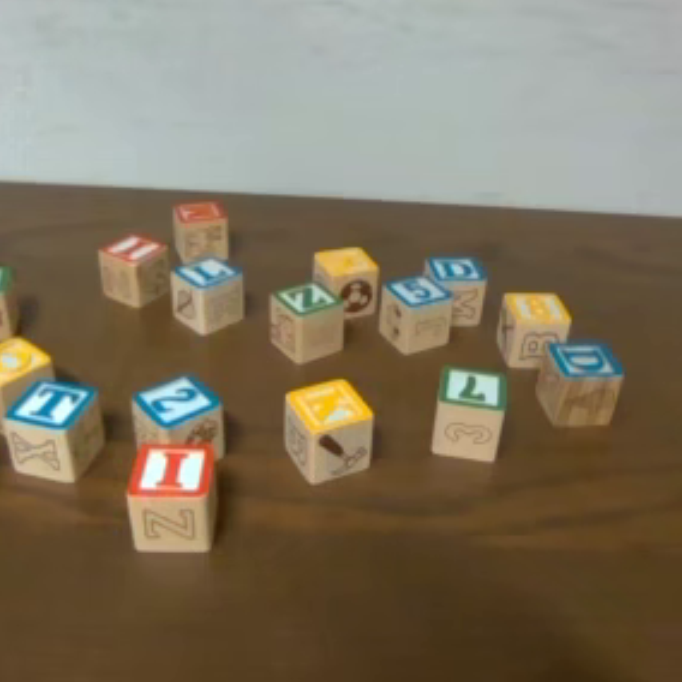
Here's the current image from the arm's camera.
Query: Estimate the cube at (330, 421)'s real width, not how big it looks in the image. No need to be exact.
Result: 0.04m
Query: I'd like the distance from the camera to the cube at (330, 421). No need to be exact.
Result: 0.33m
